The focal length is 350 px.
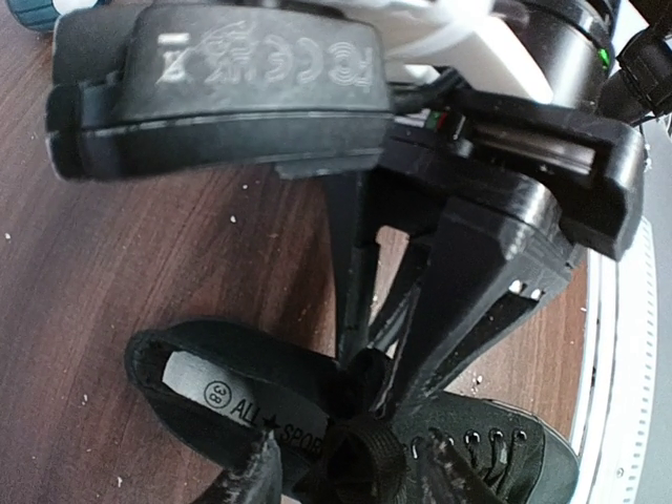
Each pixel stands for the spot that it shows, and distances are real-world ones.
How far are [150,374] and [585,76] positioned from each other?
0.165 meters

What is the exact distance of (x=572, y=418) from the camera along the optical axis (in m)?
0.216

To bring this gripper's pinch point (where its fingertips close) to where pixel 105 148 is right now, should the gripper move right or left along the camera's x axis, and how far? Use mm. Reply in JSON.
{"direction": "left", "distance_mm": 27}

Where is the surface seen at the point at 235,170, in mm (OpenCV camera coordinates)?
(-66, -55, 200)

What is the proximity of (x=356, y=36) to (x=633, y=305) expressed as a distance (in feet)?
1.207

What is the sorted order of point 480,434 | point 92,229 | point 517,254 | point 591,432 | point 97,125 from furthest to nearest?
1. point 591,432
2. point 92,229
3. point 480,434
4. point 517,254
5. point 97,125

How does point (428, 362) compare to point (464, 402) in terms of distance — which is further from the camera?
point (464, 402)

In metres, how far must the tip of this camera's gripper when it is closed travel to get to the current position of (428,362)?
0.033

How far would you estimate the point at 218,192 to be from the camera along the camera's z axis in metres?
0.195

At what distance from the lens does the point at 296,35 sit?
0.038 meters

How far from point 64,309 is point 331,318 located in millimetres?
153

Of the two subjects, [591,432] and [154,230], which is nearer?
[154,230]

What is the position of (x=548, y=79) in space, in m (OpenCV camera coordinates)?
(0.055, -0.049, 0.076)

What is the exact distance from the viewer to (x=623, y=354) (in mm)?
247

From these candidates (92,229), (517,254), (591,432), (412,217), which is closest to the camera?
(517,254)

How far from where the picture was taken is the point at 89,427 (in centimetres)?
13.9

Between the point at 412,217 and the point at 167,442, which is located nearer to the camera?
the point at 412,217

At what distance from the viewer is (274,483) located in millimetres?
78

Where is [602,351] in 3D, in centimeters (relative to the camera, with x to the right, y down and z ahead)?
(21.9, 7.6, 24.1)

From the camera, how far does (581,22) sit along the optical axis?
72 mm

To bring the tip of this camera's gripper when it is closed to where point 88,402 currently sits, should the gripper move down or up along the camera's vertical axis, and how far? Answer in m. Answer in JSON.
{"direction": "down", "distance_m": 0.021}

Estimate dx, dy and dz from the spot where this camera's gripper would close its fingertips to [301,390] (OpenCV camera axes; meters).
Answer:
(-0.017, -0.005, 0.033)

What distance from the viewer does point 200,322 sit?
13.9cm

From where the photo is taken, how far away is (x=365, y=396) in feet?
0.415

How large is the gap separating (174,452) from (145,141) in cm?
17.3

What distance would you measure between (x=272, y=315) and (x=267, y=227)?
0.050 meters

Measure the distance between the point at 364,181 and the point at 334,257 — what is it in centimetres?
2.9
